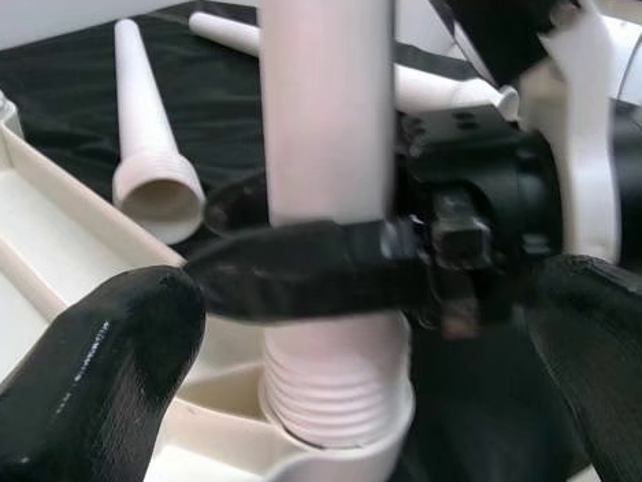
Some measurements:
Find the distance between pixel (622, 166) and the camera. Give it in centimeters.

13.9 centimeters

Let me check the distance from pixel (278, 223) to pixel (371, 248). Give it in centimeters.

2.9 centimeters

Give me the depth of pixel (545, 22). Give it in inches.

4.8 inches

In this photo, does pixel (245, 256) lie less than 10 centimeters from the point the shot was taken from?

nope

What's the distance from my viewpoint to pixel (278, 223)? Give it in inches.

5.9 inches

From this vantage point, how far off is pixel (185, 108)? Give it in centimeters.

45.8 centimeters

